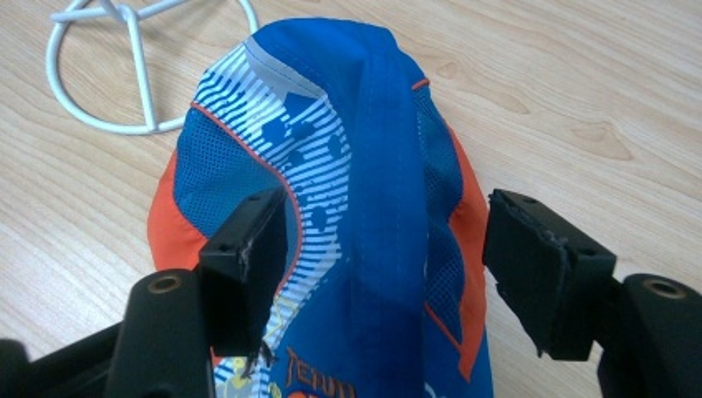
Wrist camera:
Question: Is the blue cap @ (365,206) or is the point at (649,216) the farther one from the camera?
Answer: the point at (649,216)

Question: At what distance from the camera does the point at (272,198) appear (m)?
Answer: 0.095 meters

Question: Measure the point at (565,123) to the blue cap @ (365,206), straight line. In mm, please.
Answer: 190 millimeters

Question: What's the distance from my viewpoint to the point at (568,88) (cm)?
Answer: 23.7 centimeters

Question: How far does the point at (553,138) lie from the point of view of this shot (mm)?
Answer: 225 millimeters

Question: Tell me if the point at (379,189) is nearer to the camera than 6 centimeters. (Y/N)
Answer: N

